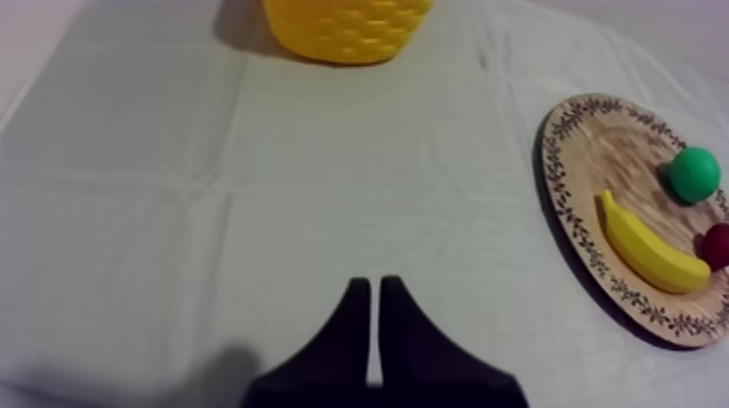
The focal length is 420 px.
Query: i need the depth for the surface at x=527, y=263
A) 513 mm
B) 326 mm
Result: B
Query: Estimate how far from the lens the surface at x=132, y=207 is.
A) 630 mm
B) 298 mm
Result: B
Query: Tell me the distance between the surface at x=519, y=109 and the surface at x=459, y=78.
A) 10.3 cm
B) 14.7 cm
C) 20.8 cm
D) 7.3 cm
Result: D
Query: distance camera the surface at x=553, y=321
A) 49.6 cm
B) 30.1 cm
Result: B
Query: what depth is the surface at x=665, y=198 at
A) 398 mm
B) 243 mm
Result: A
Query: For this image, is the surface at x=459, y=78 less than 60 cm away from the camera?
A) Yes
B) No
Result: A
